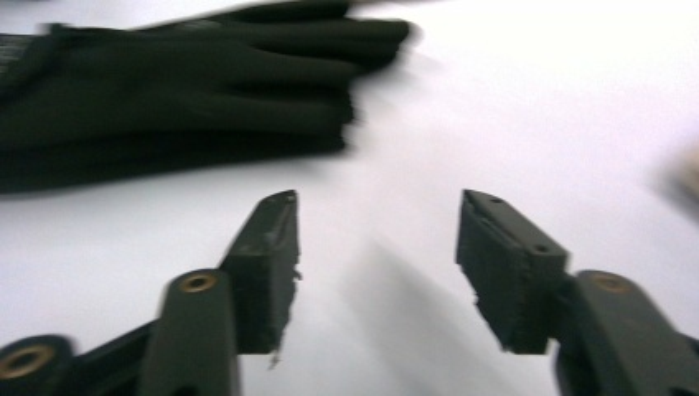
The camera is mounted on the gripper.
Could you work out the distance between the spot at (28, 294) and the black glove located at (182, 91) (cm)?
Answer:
Straight line: 9.5 centimeters.
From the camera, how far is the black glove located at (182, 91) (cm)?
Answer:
Approximately 14.9 centimeters.
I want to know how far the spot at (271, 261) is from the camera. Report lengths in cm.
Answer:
Roughly 6.7 centimeters from the viewpoint.
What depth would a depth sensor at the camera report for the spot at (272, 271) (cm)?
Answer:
Around 6.8 centimeters.
